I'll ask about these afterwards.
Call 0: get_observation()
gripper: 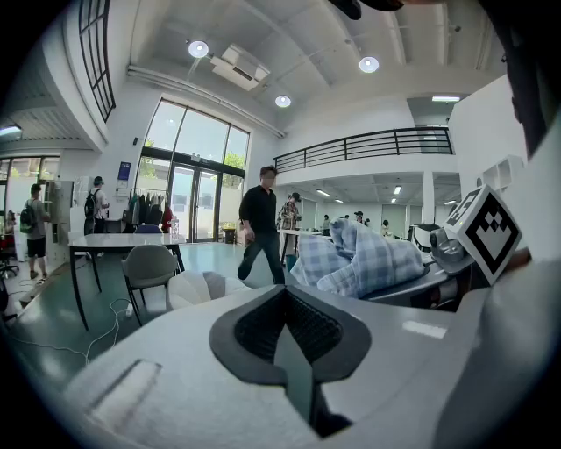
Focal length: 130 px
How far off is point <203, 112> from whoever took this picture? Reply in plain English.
I'd estimate 3.18 meters.
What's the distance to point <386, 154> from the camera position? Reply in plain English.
Estimated at 2.65 meters.
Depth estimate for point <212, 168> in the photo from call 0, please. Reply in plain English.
3.76 meters.
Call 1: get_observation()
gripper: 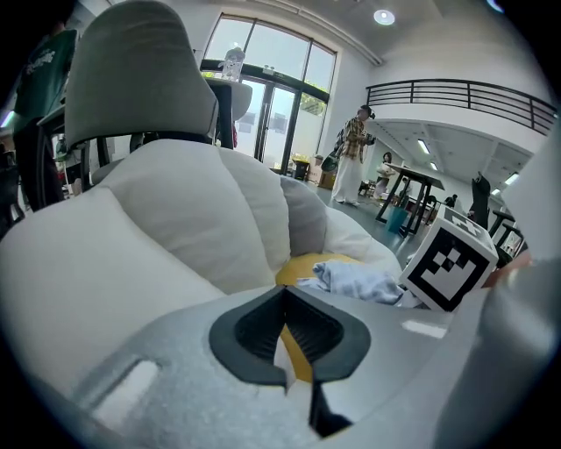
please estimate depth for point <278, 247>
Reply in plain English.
It's 0.35 meters away.
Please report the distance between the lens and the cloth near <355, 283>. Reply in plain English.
0.16 meters or so.
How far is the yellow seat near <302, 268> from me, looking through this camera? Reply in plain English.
Looks like 0.36 meters.
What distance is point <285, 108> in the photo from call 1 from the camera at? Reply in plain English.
Roughly 2.70 meters.
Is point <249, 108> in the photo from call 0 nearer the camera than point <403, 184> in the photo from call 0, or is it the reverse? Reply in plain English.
That's point <403, 184> in the photo from call 0.
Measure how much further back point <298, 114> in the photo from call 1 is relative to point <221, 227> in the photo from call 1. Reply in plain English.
Something like 2.68 meters.
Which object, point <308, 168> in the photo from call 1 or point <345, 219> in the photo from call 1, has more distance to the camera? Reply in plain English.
Point <308, 168> in the photo from call 1 lies farther out.
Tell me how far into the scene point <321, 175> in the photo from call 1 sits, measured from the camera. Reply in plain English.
Depth: 2.94 meters.
